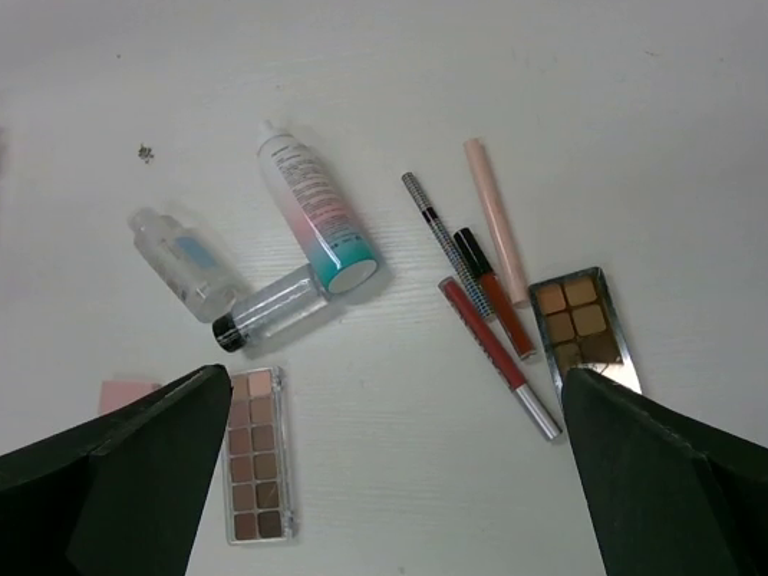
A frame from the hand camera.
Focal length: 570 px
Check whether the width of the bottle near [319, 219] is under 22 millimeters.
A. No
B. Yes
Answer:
A
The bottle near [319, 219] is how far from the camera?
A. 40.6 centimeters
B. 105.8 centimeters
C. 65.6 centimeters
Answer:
A
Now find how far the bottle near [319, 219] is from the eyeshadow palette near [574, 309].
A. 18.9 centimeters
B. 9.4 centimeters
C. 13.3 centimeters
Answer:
A
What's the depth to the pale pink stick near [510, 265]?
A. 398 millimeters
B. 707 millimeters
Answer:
A
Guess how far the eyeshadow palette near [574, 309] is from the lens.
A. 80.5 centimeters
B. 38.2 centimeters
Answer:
B
